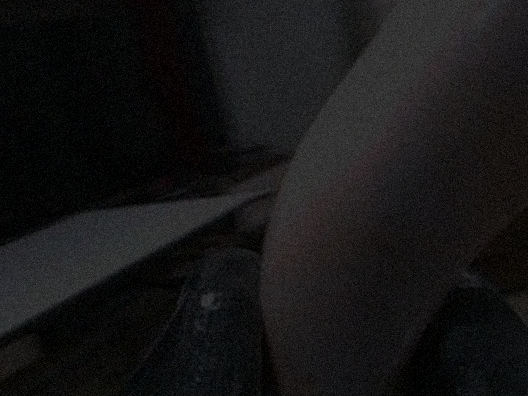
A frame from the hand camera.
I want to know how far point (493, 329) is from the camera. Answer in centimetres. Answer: Estimated at 6.5 centimetres.
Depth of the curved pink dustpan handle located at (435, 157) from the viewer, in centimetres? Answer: Looks like 5.8 centimetres.
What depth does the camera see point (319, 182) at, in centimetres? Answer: About 6.3 centimetres from the camera.
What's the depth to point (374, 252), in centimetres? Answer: Approximately 6.1 centimetres.
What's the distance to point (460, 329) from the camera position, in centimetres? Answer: I'd estimate 6.6 centimetres.
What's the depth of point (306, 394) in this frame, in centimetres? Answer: 6.7 centimetres from the camera.
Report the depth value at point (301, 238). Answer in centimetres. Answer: It's roughly 6.5 centimetres from the lens.
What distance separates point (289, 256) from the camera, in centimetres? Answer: Roughly 6.6 centimetres.
